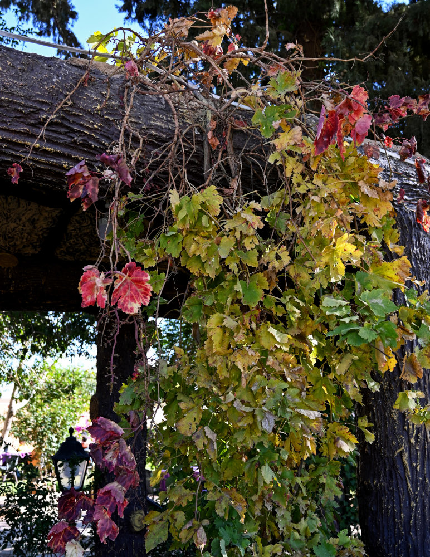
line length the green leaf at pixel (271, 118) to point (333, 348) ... 2 feet
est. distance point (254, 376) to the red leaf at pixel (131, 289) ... 1 foot
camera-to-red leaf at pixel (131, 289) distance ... 5 feet
